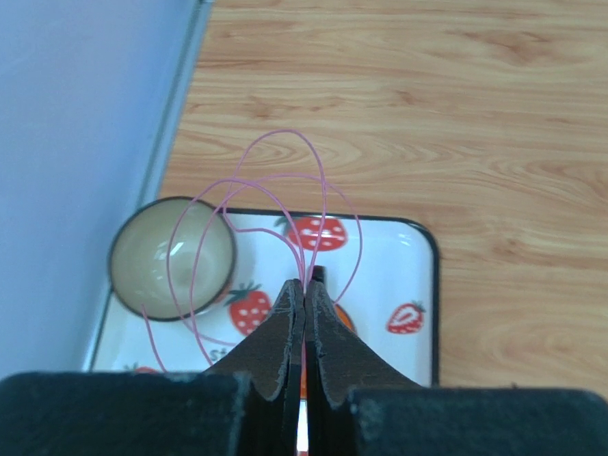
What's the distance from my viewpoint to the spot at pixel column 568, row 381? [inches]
16.7
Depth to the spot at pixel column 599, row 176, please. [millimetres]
498
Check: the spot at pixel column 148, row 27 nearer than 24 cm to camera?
nope
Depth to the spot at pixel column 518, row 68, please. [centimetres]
56.1
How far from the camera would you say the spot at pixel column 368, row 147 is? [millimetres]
541
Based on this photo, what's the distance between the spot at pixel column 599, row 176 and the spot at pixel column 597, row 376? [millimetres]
222
